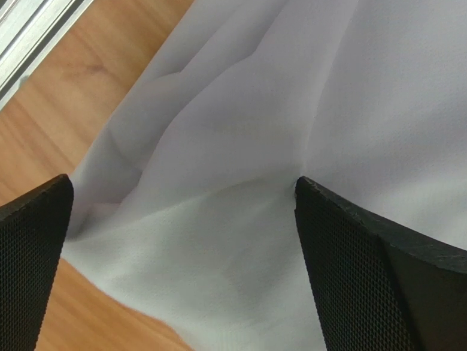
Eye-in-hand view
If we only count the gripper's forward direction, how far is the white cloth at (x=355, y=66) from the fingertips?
26 millimetres.
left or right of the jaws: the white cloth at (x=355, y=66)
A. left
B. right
B
